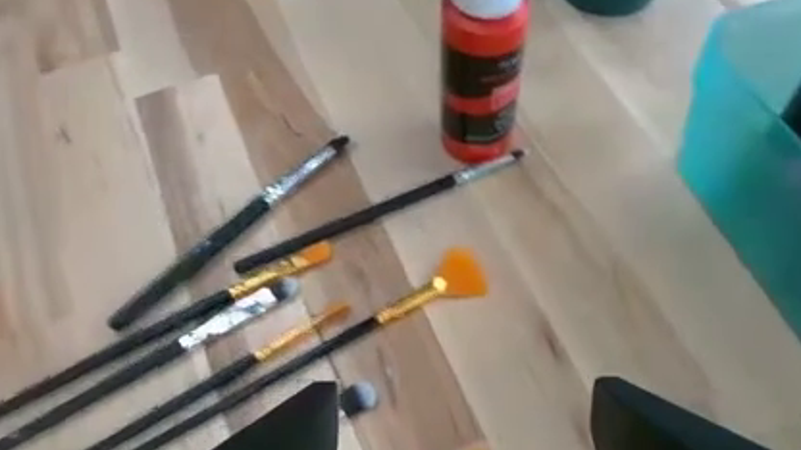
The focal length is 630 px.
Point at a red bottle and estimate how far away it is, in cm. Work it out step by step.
Position in the image: (484, 64)
Opposite edges: (439, 56), (522, 56)
Size in pixels = 522 - 439 = 83 px
Real size ≈ 3.2 cm
Depth = focal length * real size / size in pixels = 630 * 3.2 / 83 = 24.3 cm
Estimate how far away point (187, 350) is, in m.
0.25
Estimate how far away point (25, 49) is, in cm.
33.9
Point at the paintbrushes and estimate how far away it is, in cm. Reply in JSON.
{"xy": [251, 314], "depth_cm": 25.4}
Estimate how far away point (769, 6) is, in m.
0.24
